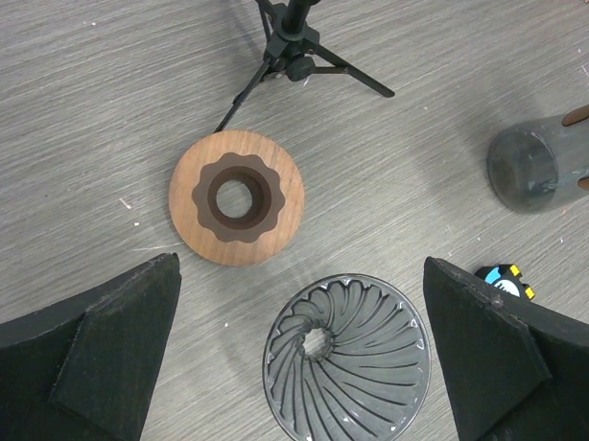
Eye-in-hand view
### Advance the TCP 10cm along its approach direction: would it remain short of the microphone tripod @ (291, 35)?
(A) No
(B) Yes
(B)

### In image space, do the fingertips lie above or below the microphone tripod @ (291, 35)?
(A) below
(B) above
(A)

